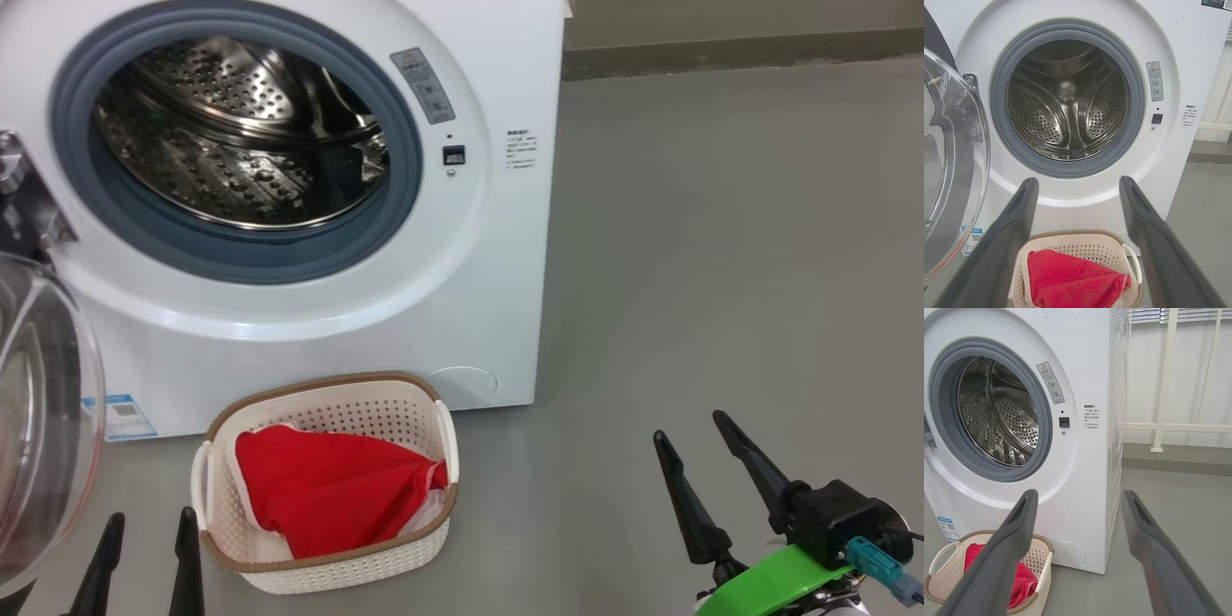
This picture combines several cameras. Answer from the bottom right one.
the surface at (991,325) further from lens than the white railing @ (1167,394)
no
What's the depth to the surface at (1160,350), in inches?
The surface at (1160,350) lies at roughly 46 inches from the camera.
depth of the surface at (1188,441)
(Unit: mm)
The camera sees the surface at (1188,441) at a depth of 1372 millimetres.
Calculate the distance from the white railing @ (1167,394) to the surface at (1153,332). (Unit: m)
In the real scene, the white railing @ (1167,394) and the surface at (1153,332) are separated by 0.33 metres, point to point.
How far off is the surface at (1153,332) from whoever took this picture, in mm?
The distance from the camera to the surface at (1153,332) is 1155 millimetres.
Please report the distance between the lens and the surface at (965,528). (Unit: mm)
The z-distance from the camera to the surface at (965,528) is 674 millimetres.
